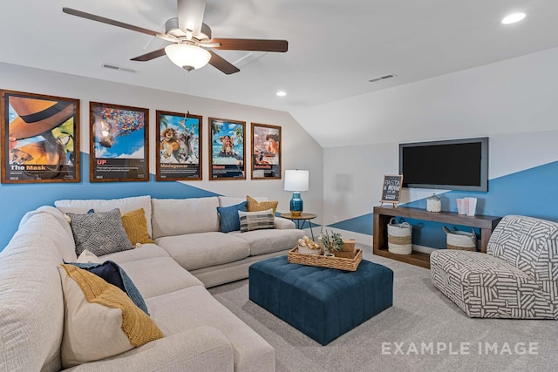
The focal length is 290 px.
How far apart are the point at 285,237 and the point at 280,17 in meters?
2.52

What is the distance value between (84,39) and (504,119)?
14.5 ft

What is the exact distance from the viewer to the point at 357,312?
7.84 ft

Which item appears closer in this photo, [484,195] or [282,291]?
[282,291]

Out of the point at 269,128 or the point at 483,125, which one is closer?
the point at 483,125

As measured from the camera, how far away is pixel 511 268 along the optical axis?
2678 millimetres

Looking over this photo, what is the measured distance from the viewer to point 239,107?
476 centimetres

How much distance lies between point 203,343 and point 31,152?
10.7ft

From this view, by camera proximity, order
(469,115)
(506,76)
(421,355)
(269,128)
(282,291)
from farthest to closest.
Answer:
(269,128)
(469,115)
(506,76)
(282,291)
(421,355)

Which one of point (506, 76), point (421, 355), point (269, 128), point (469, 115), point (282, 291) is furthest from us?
point (269, 128)

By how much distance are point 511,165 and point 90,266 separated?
430cm

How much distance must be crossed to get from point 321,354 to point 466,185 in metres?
3.10

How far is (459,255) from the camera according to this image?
304 centimetres

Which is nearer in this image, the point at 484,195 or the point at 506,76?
the point at 506,76

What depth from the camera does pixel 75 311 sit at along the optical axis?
3.64ft

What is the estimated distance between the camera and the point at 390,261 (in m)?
4.19

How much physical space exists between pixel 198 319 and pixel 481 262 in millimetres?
2664

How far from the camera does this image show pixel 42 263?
4.09 feet

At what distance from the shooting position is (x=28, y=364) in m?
0.80

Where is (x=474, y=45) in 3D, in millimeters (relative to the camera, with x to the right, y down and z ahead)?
(1717, -1231, 2572)

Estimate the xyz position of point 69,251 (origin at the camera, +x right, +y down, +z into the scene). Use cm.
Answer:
(-151, 47, 211)

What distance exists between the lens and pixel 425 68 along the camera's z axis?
3123mm

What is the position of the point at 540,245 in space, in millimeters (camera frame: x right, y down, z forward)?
(2293, 519, 2566)
